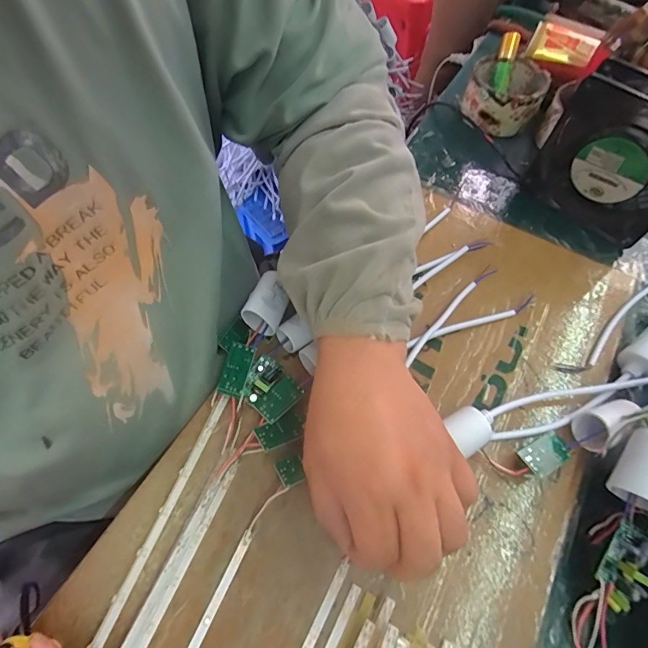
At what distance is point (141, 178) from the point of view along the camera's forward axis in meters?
0.23

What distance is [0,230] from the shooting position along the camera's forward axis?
0.626 feet

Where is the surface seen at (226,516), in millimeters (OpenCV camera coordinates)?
(-65, 129, 271)

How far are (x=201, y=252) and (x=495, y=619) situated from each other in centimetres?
29.7

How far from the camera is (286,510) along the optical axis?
0.27m

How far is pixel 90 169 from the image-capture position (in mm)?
206

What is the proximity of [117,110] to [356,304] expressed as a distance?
16.2 cm

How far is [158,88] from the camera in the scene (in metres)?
0.21

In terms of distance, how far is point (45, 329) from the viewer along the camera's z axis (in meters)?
0.23

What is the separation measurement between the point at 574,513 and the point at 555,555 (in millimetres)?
34

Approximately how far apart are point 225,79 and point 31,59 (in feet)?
0.37

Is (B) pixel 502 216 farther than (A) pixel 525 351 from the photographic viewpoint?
Yes

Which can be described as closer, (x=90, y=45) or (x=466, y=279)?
(x=90, y=45)

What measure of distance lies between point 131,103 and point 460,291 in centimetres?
28.0

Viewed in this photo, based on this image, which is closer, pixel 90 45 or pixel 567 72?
pixel 90 45

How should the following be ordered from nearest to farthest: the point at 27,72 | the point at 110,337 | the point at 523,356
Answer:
the point at 27,72 → the point at 110,337 → the point at 523,356

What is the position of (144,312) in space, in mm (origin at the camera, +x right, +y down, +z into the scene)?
(-120, -7, 270)

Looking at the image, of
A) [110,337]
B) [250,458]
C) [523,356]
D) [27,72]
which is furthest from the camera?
[523,356]

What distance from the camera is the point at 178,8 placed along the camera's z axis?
211 mm

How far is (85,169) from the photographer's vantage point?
0.20 metres

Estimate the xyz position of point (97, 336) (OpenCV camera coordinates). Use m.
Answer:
(-0.143, 0.008, 0.256)

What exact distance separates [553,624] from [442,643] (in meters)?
0.07

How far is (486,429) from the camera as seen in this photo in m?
0.28
